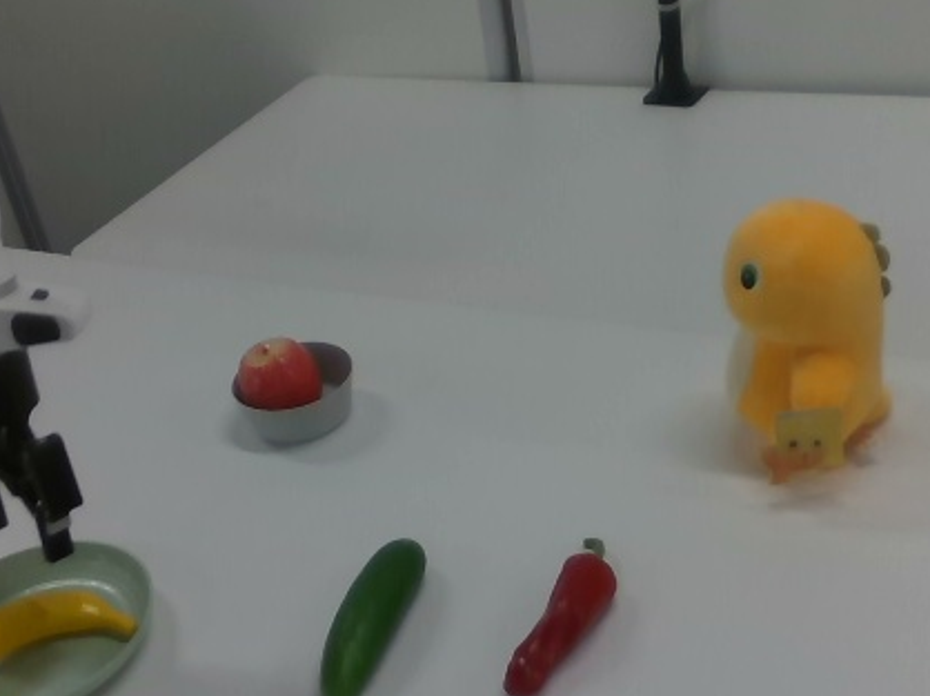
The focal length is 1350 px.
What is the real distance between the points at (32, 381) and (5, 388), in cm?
2.9
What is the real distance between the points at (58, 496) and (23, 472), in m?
0.03
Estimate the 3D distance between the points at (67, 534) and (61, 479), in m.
0.05
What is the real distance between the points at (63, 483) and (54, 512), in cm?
2.4
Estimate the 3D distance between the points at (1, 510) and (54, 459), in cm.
13.4
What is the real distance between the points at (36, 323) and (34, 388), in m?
0.07
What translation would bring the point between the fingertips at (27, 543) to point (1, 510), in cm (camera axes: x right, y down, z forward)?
-3.0, -2.4, 2.6
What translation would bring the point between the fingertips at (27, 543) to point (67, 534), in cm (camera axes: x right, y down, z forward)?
4.4, -1.2, -4.0
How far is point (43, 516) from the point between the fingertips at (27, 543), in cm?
7.2
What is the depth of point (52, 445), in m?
0.98
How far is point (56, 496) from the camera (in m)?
1.02
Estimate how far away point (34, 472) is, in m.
0.98
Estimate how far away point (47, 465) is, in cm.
98.3
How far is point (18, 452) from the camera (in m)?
0.99
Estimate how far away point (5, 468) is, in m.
1.00
